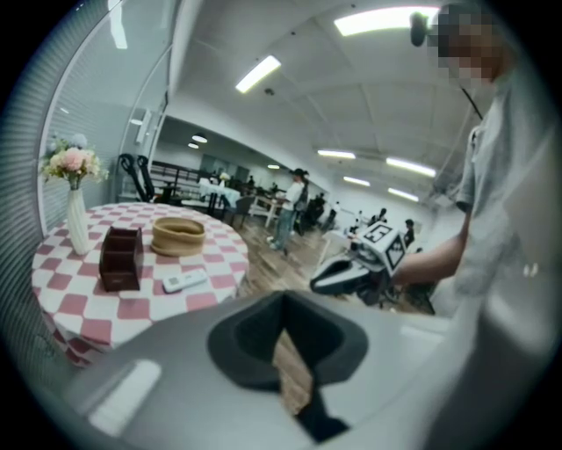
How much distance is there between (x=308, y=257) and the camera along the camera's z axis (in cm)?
282.2

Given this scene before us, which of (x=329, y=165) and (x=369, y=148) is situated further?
(x=329, y=165)

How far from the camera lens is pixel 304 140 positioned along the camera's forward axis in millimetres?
4419

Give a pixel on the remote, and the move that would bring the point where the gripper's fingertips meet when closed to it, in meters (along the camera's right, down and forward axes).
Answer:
(184, 281), offset (-0.288, 0.105, 0.204)

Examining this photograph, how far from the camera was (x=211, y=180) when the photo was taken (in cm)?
303.6

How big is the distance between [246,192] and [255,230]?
75.23 inches

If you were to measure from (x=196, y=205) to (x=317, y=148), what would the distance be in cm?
489.3

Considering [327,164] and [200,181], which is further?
[327,164]

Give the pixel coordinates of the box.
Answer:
[120,257]

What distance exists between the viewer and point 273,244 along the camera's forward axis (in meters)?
2.79

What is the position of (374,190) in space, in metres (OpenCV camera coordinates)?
(3.860, -1.522, 4.777)

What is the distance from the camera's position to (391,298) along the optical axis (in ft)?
5.80

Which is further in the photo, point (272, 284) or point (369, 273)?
point (272, 284)

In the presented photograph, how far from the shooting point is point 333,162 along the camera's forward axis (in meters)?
5.12

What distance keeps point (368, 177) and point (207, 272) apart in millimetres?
6248

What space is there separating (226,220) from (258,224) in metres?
0.97

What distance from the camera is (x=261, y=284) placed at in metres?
1.55

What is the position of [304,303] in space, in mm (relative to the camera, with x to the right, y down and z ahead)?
(15, 54, 84)

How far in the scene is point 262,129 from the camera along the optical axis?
3.45m
